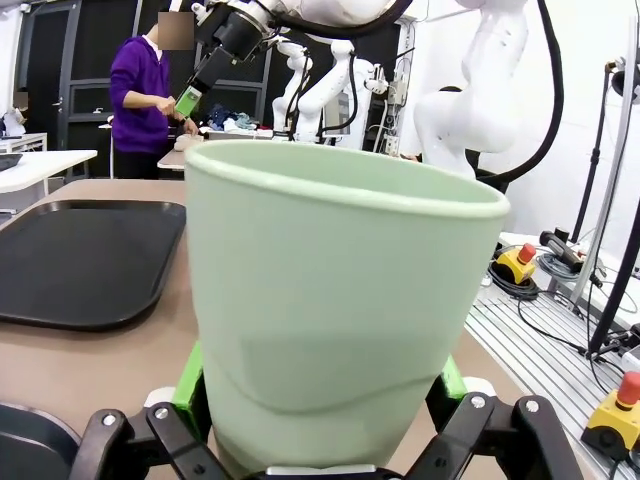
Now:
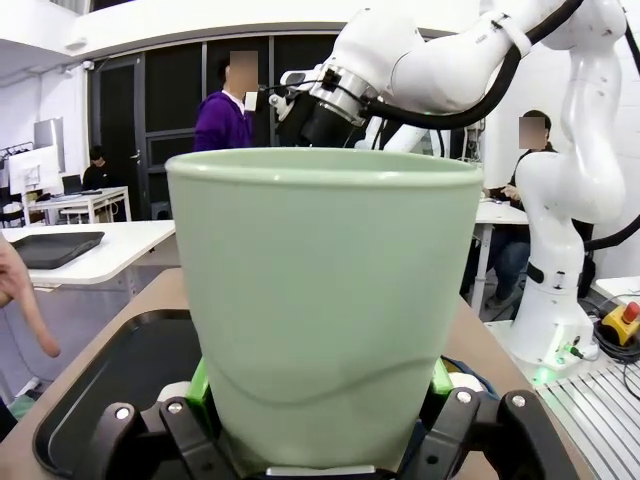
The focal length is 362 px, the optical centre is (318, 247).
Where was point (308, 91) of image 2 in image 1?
[226, 3]
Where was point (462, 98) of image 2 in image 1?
[358, 12]
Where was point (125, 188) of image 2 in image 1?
[44, 135]
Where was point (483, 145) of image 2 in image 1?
[401, 118]
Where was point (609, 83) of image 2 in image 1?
[513, 36]
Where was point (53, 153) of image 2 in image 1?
out of view
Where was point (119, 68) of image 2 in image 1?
[54, 13]
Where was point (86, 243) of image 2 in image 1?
[4, 161]
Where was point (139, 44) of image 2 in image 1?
out of view
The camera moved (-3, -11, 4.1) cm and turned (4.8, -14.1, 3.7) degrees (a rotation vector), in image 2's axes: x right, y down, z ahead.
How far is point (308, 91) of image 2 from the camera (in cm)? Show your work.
Same point in image 1: (226, 3)
Lens distortion: too large to triangulate
Depth by eye ≈ 43.3 cm
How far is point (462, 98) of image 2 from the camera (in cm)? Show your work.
Same point in image 1: (358, 12)
Lens distortion: too large to triangulate
Depth by eye ≈ 36.6 cm
